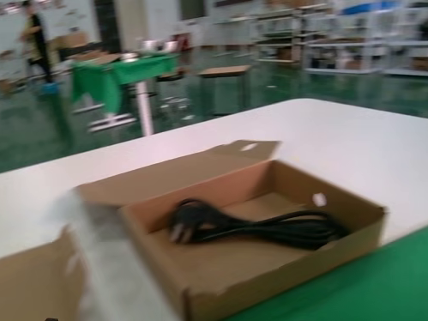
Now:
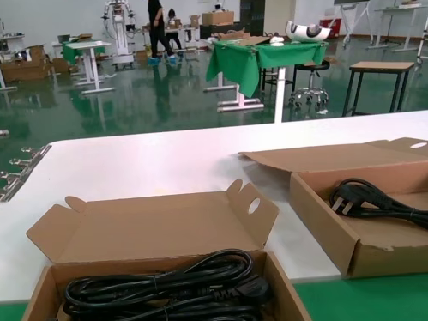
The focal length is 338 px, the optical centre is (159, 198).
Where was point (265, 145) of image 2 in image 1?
[107, 171]
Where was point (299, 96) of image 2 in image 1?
[164, 106]
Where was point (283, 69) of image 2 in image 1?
[142, 83]
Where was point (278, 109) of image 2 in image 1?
[143, 122]
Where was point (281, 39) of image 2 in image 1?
[133, 54]
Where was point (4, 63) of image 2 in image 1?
out of view
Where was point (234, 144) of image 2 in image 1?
[73, 176]
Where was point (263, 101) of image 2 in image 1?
[135, 115]
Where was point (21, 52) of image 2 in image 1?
out of view
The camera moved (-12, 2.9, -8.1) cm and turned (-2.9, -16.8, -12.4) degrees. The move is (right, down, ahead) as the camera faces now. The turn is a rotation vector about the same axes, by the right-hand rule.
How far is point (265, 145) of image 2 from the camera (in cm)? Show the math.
Same point in image 1: (107, 171)
Lens distortion: small
Corrected for the turn = (107, 171) rotated by (2.9, 16.8, 12.4) degrees = (215, 154)
Disparity in x = 215 − 265 = -50 px
Pixels from centre = 215 − 159 = 56 px
Depth = (focal length × move right − pixels from centre × move ahead) / disparity = (338 × (-12) − 56 × (-8.1)) / (-50) = (-4056 − (-453.6)) / (-50) = -3602.4 / (-50) = 72.0 cm
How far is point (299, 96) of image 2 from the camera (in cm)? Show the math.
Same point in image 1: (164, 106)
Lens distortion: small
Corrected for the turn = (164, 106) rotated by (2.9, 16.8, 12.4) degrees = (290, 96)
Disparity in x = 290 − 299 = -9 px, too small to triangulate
Depth by eye ≈ 383.2 cm
